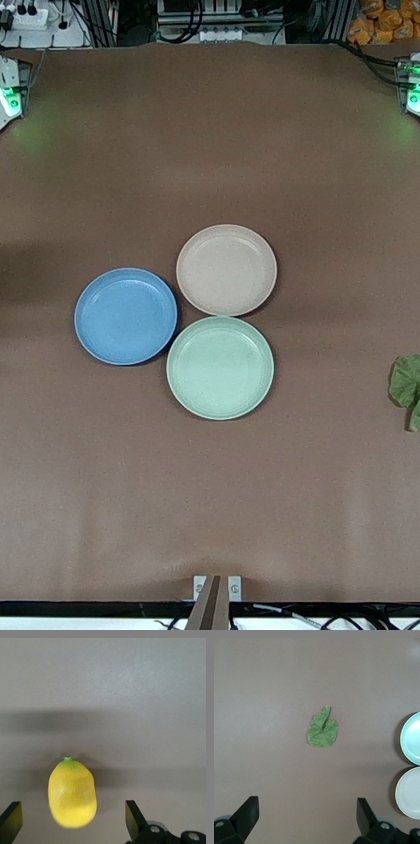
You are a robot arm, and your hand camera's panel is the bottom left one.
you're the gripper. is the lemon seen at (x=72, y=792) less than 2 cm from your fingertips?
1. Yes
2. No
2
